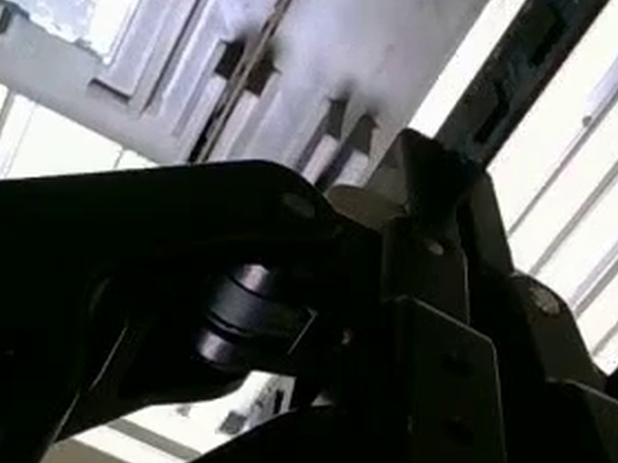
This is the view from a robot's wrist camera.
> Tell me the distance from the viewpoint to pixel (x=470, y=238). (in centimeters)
I'd estimate 13.4 centimeters.
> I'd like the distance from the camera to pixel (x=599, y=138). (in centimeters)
Roughly 27.3 centimeters from the viewpoint.
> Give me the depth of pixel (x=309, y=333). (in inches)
Pixel (x=309, y=333) sits about 4.3 inches away.
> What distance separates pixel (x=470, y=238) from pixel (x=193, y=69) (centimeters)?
~15.4 centimeters
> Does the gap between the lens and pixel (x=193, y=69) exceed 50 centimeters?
nope
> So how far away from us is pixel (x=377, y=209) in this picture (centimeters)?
Close to 13.0 centimeters.
